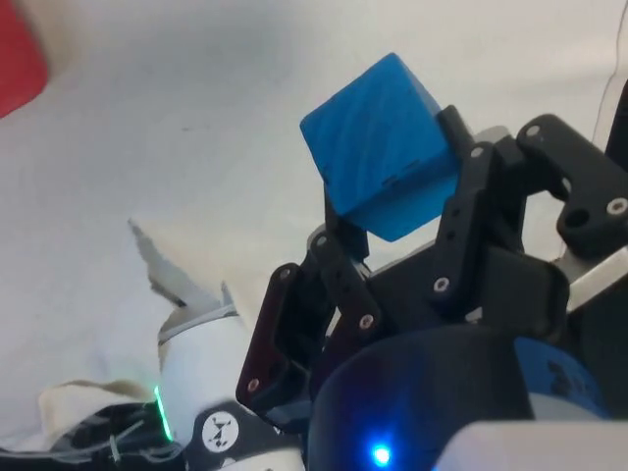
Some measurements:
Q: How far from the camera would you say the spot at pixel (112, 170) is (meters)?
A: 0.414
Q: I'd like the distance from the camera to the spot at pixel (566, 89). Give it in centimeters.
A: 49.5
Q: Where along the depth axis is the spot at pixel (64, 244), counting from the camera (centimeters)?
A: 46.6
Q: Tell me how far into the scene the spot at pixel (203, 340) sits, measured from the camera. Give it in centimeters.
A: 61.1
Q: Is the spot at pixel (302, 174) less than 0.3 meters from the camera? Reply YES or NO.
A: NO
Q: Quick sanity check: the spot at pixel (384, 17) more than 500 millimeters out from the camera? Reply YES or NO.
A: NO
